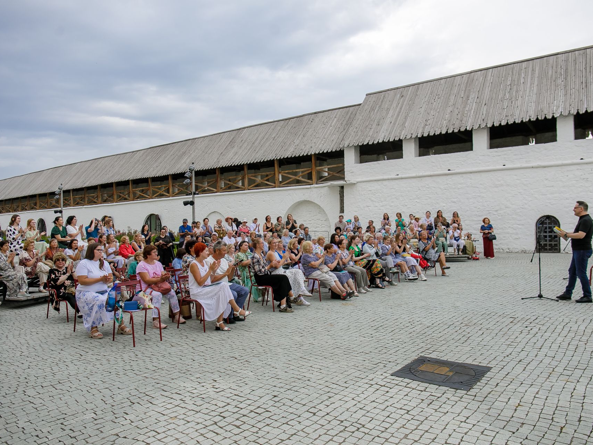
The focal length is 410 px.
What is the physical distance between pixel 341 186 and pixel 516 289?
13.1m

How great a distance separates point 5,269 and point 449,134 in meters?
17.9

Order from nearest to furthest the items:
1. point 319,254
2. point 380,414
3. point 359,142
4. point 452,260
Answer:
point 380,414 → point 319,254 → point 452,260 → point 359,142

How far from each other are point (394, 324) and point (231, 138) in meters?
23.9

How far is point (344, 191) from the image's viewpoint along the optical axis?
21.4 m

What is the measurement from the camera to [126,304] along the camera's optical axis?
19.2 feet

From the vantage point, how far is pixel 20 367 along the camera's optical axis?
4967mm

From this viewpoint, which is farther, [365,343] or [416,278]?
[416,278]

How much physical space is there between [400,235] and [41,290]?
884cm

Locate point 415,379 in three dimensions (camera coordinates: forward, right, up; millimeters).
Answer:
(4282, 1243, -1631)

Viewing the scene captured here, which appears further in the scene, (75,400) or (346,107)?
(346,107)

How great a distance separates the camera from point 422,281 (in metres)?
10.9

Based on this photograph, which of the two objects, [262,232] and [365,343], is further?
[262,232]

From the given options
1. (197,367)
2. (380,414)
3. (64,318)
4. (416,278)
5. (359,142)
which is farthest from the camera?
(359,142)

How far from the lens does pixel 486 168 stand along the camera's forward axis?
57.0 feet

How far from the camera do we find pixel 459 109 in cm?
1842

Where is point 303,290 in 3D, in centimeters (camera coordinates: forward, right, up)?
(829, 15, -136)

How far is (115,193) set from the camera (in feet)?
108

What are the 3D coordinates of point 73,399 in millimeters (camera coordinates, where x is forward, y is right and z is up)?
(3999, -2138, -1700)

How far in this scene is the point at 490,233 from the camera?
1574 cm

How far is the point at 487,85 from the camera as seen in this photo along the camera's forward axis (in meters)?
18.7

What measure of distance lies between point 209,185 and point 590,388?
84.2 feet

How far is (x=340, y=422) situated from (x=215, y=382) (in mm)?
1512
